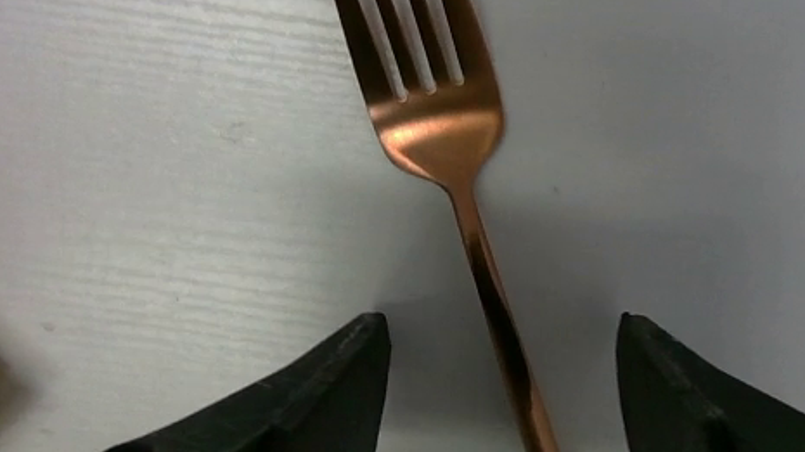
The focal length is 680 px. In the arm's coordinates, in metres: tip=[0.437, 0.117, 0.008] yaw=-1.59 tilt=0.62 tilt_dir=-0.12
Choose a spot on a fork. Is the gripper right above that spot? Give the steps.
Fork: pixel (442, 130)
Going straight down, the gripper lands at: (499, 324)
Error right in the image ~ -0.011 m
Error up in the image ~ 0.042 m
Image right, in the arm's axes = (cos(yaw), sin(yaw)) = (cos(-1.59), sin(-1.59)) = (-0.019, -1.000)
Image up, in the arm's axes = (-sin(yaw), cos(yaw)) = (1.000, -0.019)
Move = error right * image right + error up * image up = -0.011 * (-0.019, -1.000) + 0.042 * (1.000, -0.019) = (0.042, 0.010) m
New position = tip + move = (0.437, 0.117) + (0.042, 0.010) = (0.479, 0.127) m
Length of the move = sqrt(0.042**2 + 0.010**2) = 0.043 m
Lined up (within 0.02 m)? 0.043 >= 0.02, so no
